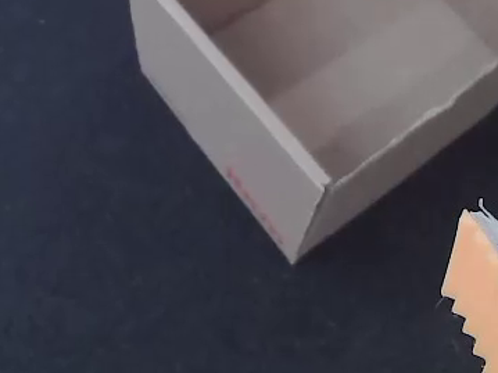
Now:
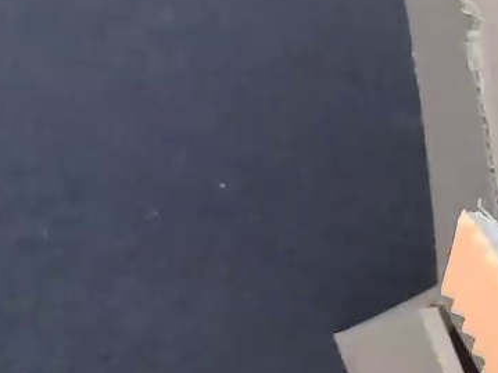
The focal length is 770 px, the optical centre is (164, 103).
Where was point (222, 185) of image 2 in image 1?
[42, 21]
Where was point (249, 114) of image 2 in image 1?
out of view
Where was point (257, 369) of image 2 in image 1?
[102, 132]
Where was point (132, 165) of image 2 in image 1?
out of view
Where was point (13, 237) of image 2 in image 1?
out of view
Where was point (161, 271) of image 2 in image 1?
[13, 87]
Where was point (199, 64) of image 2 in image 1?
out of view
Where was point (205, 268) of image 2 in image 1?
[44, 76]
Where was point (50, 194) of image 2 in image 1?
out of view
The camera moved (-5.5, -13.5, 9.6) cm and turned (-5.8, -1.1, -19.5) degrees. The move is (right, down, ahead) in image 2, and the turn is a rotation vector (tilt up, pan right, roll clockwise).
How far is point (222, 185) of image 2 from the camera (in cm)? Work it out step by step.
Same point in image 1: (42, 21)
Lens distortion: small
Without the rotation = (42, 21) rotated by (5.8, 1.1, 19.5) degrees = (103, -92)
Parallax in y = -92 - 185 = -277 px
Pixels from centre = -92 - 103 = -195 px
Depth = (focal length * move down - pixels from centre * move ahead) / parallax = (770 * (-13.5) - (-195) * 9.6) / (-277) = (-10395 - (-1872)) / (-277) = -8523 / (-277) = 30.8 cm
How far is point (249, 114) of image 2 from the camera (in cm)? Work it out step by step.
Same point in image 1: out of view, so can't triangulate
Depth ≈ 31.8 cm
